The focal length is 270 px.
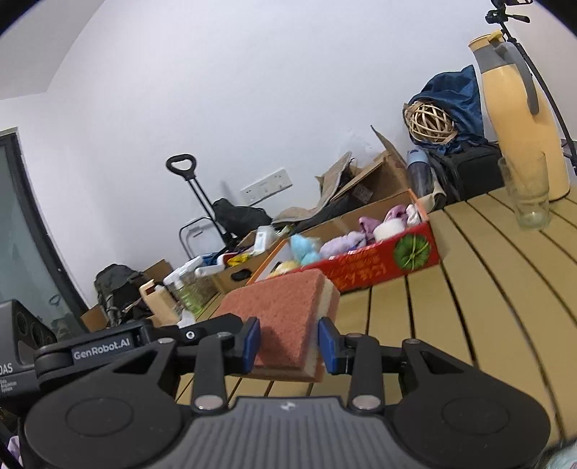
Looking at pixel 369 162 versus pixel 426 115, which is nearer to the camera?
pixel 426 115

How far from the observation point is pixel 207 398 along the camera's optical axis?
58 millimetres

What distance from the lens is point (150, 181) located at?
141.0 centimetres

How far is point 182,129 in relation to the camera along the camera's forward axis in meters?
1.222

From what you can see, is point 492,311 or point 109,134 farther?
point 109,134

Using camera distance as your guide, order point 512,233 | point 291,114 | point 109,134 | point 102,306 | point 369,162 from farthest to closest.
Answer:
point 102,306 → point 109,134 → point 291,114 → point 369,162 → point 512,233

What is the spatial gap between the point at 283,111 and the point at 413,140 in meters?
0.570

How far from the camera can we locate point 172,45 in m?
1.008

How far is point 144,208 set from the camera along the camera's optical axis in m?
1.508

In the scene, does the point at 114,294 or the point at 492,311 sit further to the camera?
the point at 114,294

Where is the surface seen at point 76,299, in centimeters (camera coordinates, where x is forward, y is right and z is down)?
(149.5, -156.0, 28.1)

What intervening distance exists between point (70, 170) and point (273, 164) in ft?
5.832

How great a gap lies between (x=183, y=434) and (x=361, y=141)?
3.605 feet

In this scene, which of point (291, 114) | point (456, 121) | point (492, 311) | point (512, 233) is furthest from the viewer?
point (291, 114)

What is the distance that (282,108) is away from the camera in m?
1.056

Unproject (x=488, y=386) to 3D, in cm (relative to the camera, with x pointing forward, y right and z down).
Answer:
(5.2, 5.4, 3.4)

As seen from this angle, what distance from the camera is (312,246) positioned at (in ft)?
1.828

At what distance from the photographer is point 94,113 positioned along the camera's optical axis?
1296 mm

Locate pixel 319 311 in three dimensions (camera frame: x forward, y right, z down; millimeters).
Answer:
(151, 17, 29)

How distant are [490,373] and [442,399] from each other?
0.624 feet

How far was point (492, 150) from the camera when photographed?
0.578m

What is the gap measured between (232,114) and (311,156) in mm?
440

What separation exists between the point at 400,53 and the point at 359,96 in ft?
0.951
